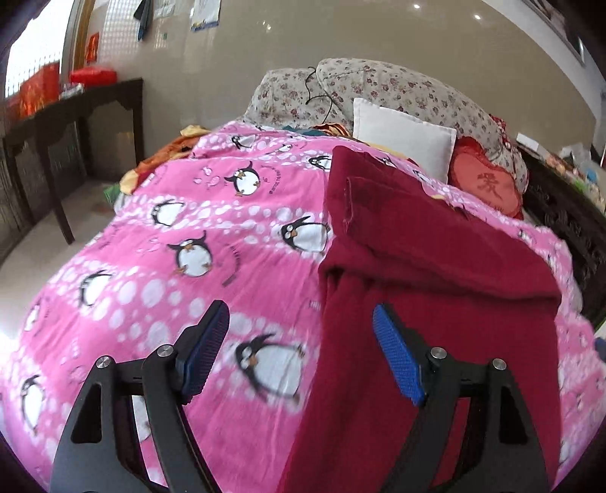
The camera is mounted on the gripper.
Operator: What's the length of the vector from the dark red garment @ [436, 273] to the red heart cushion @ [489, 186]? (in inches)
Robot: Around 30.7 in
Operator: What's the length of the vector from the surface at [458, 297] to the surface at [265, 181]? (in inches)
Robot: Around 10.2 in
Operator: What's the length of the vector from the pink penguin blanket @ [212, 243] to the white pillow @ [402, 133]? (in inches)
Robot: Around 28.9 in
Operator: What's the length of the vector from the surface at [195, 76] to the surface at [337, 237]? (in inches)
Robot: Around 54.5 in
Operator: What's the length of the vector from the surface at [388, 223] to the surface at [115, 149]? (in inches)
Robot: Around 79.6 in
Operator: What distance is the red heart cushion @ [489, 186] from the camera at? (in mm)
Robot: Around 646 mm
